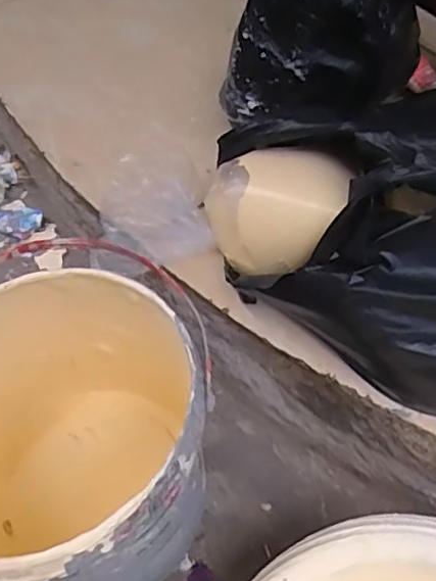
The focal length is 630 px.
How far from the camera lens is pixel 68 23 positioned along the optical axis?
28.16 inches

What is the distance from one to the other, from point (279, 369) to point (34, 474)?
0.739ft

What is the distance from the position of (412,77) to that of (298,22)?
0.629 feet

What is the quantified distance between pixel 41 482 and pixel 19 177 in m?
0.345

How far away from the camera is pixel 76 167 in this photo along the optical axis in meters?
0.581

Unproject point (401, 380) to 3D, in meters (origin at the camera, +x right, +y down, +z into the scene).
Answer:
(0.118, 0.058, 0.405)

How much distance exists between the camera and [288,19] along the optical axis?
1.406 ft

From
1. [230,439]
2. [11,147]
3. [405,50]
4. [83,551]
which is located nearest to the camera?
[83,551]

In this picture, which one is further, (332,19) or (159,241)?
(159,241)

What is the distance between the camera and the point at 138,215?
506 millimetres

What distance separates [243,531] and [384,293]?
0.858 ft

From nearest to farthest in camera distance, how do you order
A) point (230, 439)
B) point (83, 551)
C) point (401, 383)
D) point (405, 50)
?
point (83, 551) < point (401, 383) < point (405, 50) < point (230, 439)

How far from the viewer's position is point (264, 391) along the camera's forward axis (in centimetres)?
53.7

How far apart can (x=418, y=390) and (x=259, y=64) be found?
0.262 meters

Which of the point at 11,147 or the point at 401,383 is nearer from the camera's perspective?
the point at 401,383

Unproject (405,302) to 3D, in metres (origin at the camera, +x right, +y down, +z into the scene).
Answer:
(0.112, 0.007, 0.370)

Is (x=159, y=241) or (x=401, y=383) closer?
(x=401, y=383)

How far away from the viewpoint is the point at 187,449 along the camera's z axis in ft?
1.203

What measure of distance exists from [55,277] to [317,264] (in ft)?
0.566

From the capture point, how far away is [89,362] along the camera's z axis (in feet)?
1.708

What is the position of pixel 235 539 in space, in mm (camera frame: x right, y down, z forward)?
(15, 198, 521)

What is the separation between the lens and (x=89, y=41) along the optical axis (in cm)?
69.7

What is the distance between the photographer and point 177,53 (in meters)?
0.654
